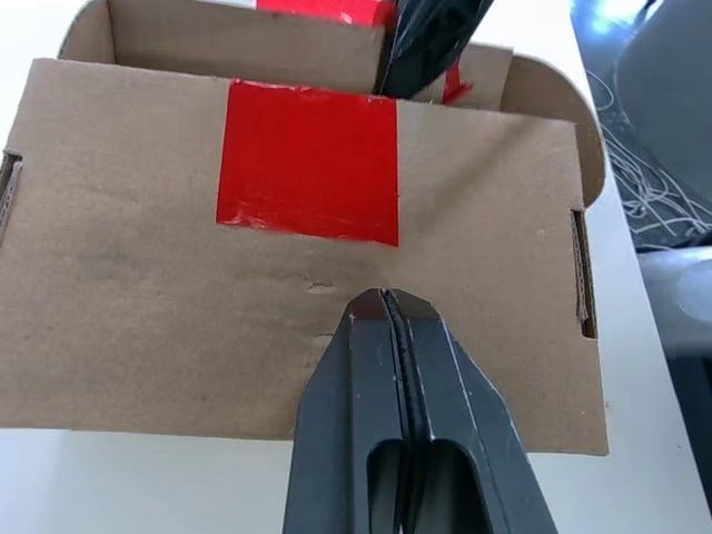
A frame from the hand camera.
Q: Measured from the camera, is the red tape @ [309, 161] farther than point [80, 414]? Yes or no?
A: Yes.
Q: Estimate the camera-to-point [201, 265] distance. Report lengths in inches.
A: About 4.1 inches.
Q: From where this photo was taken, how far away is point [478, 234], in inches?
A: I'd say 4.5 inches.
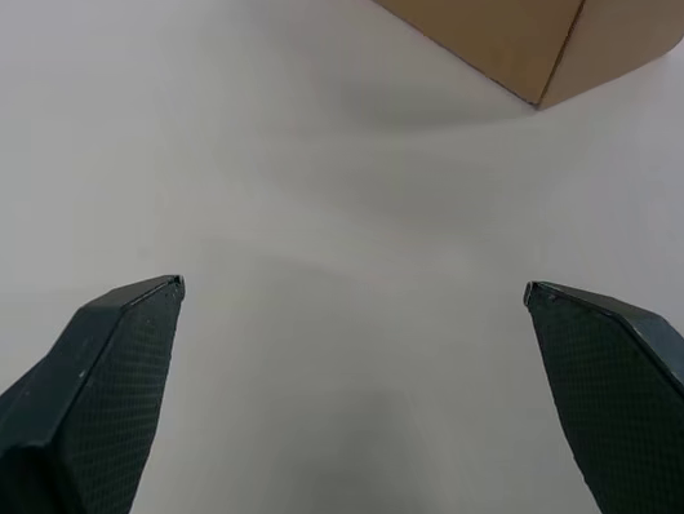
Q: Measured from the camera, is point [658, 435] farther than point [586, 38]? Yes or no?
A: No.
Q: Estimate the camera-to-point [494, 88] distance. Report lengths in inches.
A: About 8.4 inches.
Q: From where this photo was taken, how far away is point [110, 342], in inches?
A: I'd say 2.6 inches.
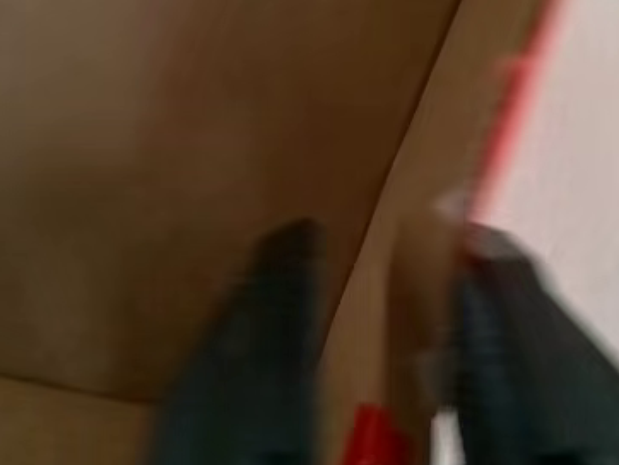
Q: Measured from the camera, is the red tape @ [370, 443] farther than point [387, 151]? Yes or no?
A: No.
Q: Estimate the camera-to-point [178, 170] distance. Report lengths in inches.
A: About 4.6 inches.
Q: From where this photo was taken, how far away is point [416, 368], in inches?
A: I'd say 3.2 inches.
